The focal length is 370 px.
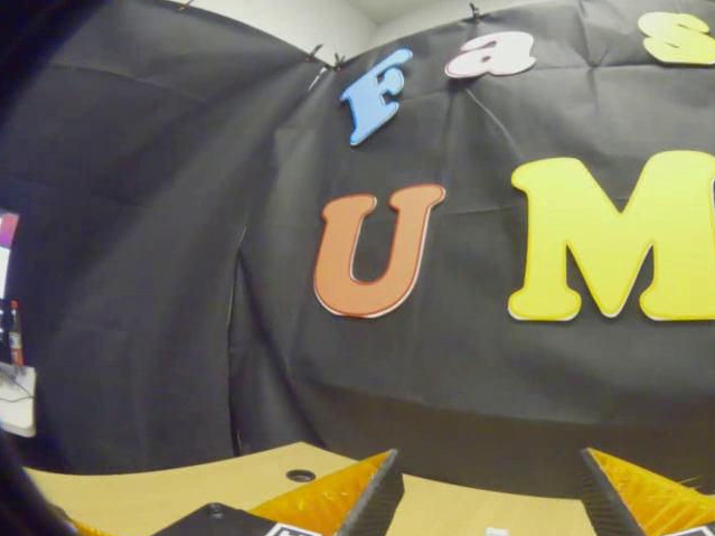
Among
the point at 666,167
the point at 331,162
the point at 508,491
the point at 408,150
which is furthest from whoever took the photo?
the point at 331,162

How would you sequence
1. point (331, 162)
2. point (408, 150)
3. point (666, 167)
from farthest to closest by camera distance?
point (331, 162)
point (408, 150)
point (666, 167)

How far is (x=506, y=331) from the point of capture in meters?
0.528

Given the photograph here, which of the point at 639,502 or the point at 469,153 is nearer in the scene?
the point at 639,502

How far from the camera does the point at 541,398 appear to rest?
45.7 centimetres

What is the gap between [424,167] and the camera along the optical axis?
75.7 centimetres

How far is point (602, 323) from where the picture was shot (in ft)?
1.409

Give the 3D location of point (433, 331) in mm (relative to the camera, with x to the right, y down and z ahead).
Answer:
(131, 127, 613)

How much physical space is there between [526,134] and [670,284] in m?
0.423

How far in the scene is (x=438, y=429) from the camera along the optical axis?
0.555m

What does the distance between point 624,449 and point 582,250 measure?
37.1cm

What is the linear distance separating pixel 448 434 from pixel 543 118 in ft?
2.304

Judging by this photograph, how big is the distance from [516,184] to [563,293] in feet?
0.804

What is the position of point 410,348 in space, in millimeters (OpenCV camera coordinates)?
(91, 165, 631)

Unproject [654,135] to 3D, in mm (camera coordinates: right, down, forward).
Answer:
(479, -288, 428)

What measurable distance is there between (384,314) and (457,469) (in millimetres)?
357

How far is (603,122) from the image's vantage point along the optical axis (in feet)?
1.643

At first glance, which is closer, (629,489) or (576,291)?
(629,489)

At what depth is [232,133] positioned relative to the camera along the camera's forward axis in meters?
1.069

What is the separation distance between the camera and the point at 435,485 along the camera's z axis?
545 mm

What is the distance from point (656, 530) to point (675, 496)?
22mm

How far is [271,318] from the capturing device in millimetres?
904

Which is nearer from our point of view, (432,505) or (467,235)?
(432,505)
